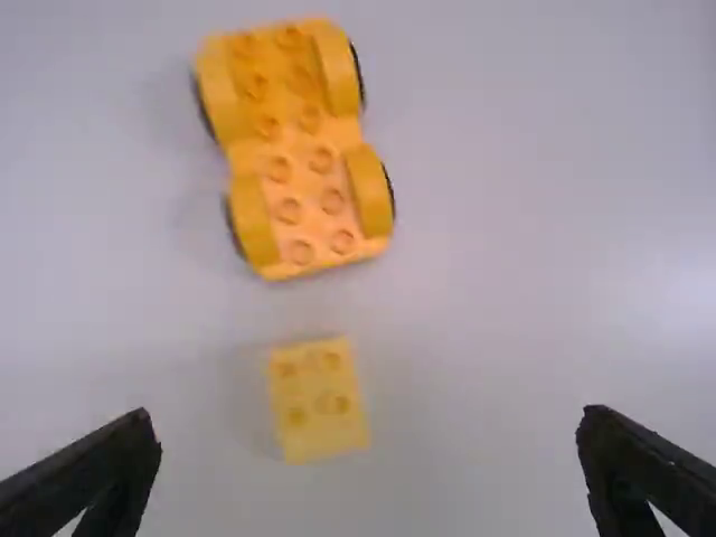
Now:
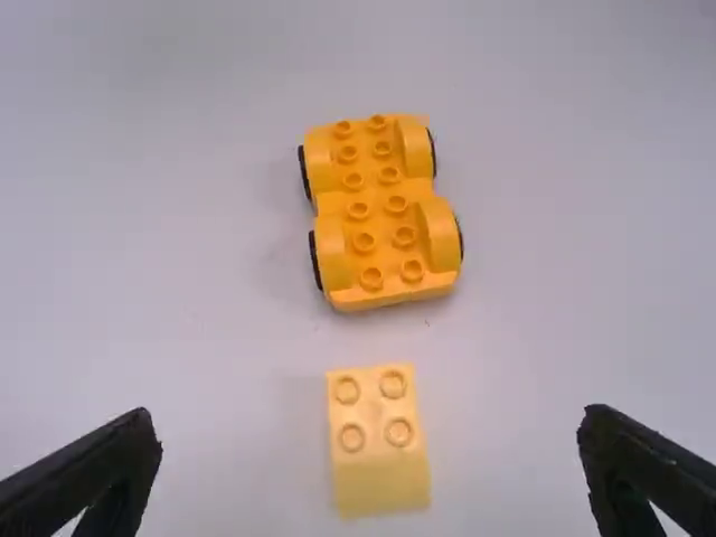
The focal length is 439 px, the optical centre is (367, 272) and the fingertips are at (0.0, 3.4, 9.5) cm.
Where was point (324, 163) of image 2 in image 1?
[230, 101]
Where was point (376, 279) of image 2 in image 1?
[306, 252]
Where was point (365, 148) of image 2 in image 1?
[277, 77]
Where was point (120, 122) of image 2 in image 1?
out of view
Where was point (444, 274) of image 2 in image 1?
[376, 240]
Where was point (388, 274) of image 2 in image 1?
[318, 245]
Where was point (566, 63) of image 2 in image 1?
out of view
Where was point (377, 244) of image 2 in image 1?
[303, 210]
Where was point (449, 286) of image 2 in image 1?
[380, 252]
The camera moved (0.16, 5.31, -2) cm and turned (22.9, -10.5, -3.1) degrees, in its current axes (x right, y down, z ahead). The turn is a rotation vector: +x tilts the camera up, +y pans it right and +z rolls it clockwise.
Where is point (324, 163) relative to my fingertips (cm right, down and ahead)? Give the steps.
Same point in image 1: (230, 101)
Lens distortion: small
Without the rotation = (230, 101) rotated by (-22.9, 10.5, 3.1) degrees = (325, 283)
Disparity in y = 283 - 163 = 120 px
Pixels from centre = 283 - 272 = 11 px
Depth = (focal length · move down - pixels from centre · move ahead) / disparity = (439 · 5.31 - 11 · (-2)) / 120 = (2331.09 - (-22)) / 120 = 2353.09 / 120 = 19.6 cm
Right of the camera = (x - centre x) · depth / focal length = (324 - 367) · 19.6 / 439 = -1.9 cm
Down from the camera = (y - centre y) · depth / focal length = (163 - 272) · 19.6 / 439 = -4.9 cm
Offset = (right, down, depth) - fingertips = (-1.9, -4.9, 19.6) - (0.0, 3.4, 9.5) = (-1.9, -8.3, 10.1) cm
Would closing now pinch that exact spot? no
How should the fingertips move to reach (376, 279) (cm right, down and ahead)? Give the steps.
Same point in image 1: (306, 252)
Lens distortion: small
Without the rotation = (306, 252) rotated by (-22.9, 10.5, 3.1) degrees = (383, 433)
Disparity in y = 433 - 279 = 154 px
Pixels from centre = 433 - 272 = 161 px
Depth = (focal length · move down - pixels from centre · move ahead) / disparity = (439 · 5.31 - 161 · (-2)) / 154 = (2331.09 - (-322)) / 154 = 2653.09 / 154 = 17.2 cm
Right of the camera = (x - centre x) · depth / focal length = (376 - 367) · 17.2 / 439 = 0.4 cm
Down from the camera = (y - centre y) · depth / focal length = (279 - 272) · 17.2 / 439 = 0.3 cm
Offset = (right, down, depth) - fingertips = (0.4, 0.3, 17.2) - (0.0, 3.4, 9.5) = (0.4, -3.1, 7.7) cm
Would closing now pinch that exact spot? no
